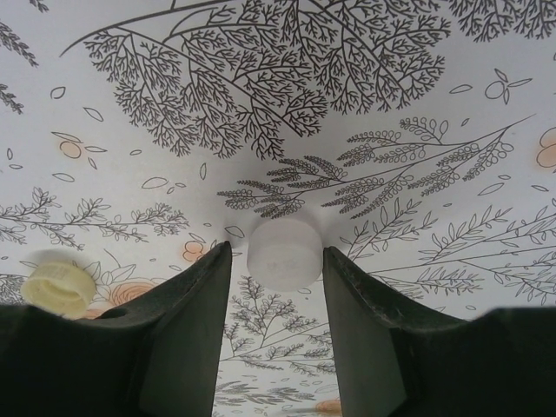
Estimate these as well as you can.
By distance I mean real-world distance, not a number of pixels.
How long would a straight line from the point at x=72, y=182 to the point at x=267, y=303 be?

106 millimeters

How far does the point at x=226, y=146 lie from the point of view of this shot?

123 millimeters

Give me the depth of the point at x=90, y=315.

189 millimeters

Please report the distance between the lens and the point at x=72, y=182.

135 millimeters

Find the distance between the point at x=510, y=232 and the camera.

143 millimeters

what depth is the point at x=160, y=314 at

73 millimeters

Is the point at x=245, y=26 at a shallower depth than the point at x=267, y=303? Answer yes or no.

yes

